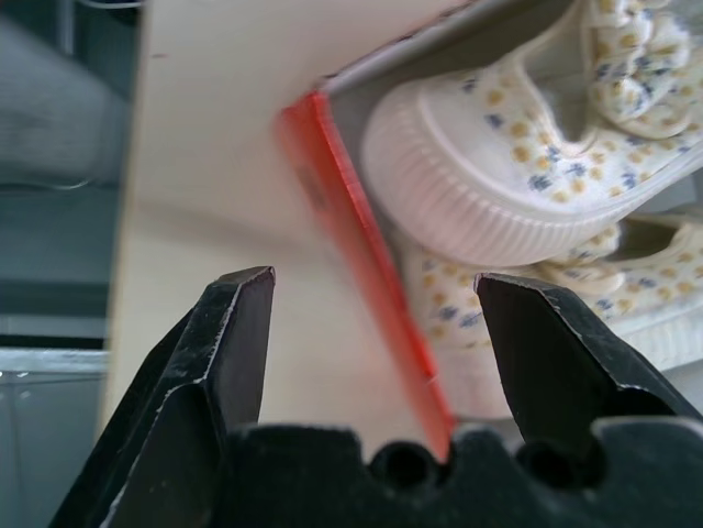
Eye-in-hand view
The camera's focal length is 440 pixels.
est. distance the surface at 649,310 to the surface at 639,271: 1.6 cm.
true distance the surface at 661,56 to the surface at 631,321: 9.2 cm.
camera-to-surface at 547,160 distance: 13.5 cm.
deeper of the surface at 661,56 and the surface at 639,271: The surface at 639,271.
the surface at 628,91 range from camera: 13.4 cm.
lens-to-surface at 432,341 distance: 15.6 cm.
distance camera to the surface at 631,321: 16.3 cm.
